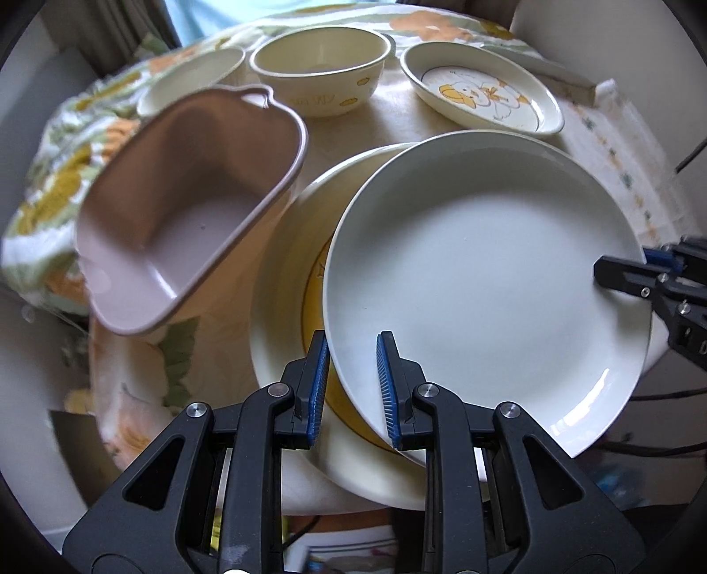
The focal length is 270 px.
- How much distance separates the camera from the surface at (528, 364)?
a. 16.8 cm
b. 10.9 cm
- b
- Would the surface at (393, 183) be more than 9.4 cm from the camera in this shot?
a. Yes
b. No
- a
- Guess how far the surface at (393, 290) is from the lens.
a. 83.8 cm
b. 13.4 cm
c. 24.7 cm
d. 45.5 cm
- b
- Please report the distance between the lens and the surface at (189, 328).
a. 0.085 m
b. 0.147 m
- b
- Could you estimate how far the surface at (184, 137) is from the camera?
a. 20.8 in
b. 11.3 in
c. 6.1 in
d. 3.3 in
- c
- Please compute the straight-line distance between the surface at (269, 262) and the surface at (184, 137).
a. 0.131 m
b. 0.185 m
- a
